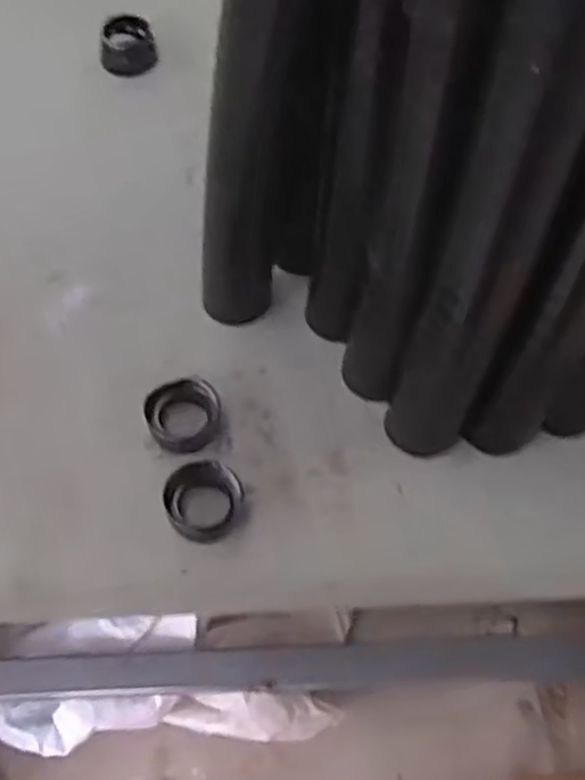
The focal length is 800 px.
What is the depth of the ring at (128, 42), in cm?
88.3
